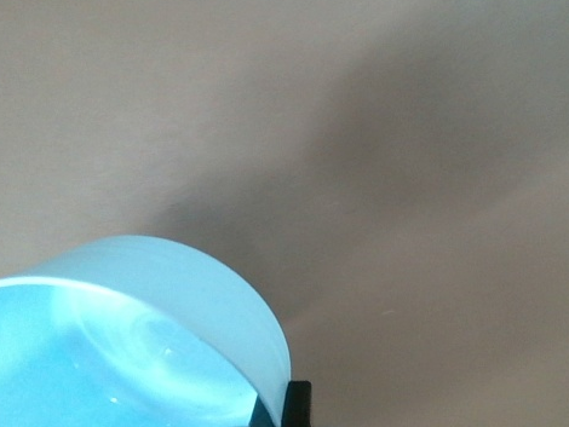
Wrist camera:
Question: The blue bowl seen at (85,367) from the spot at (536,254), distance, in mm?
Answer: Roughly 242 mm

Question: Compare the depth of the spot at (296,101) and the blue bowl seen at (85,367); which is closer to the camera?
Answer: The blue bowl seen at (85,367)

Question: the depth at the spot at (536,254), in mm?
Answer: Roughly 263 mm

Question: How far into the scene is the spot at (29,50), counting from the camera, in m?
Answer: Roughly 0.276 m

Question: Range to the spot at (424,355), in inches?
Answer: Roughly 11.8 in

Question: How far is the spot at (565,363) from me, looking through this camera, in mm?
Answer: Roughly 282 mm

